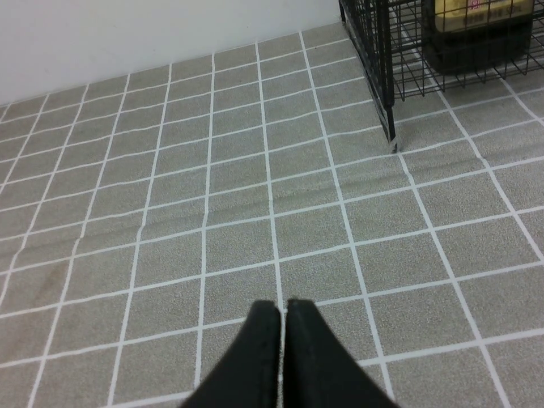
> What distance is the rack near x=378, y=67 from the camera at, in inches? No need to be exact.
~14 in
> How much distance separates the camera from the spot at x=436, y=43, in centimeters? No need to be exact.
~35 cm
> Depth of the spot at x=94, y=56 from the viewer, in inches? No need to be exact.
~22 in
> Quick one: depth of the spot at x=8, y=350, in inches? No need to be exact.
~12 in
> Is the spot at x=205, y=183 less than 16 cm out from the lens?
No
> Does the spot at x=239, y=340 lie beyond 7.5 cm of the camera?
Yes
